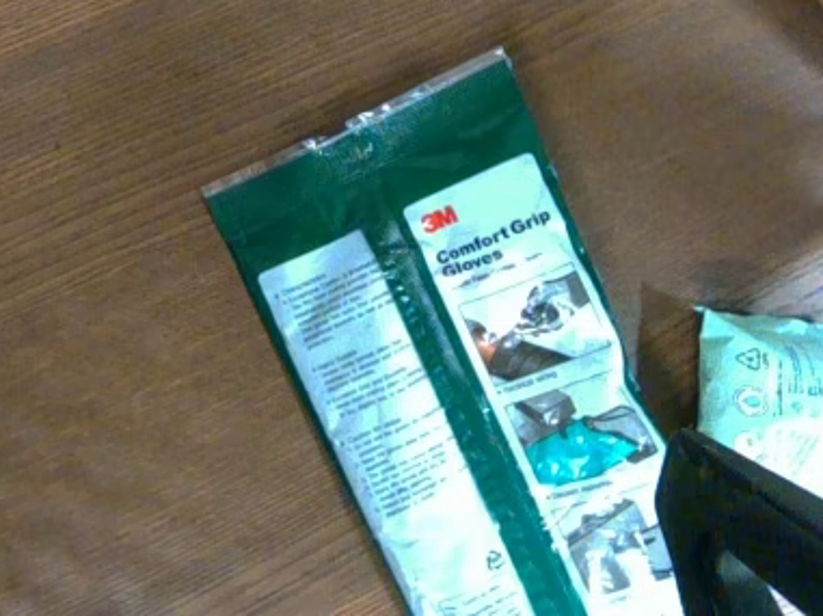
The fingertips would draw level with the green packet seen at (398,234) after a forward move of 7.9 in.
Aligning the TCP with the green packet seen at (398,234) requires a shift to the right.
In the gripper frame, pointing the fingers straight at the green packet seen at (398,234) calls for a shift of 1.4 in right and 2.5 in down.
